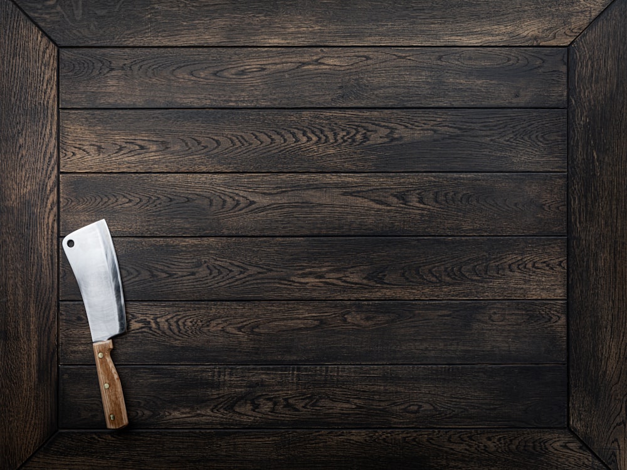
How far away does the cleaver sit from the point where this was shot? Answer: 73.5cm.
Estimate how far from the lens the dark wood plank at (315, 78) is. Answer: 74.8cm.
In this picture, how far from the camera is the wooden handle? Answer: 73.4cm.
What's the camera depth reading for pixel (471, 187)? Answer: 74.9cm.
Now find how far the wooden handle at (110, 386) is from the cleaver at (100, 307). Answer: 11.6cm.
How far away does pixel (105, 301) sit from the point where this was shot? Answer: 73.5cm.
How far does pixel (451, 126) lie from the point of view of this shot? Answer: 74.9cm.
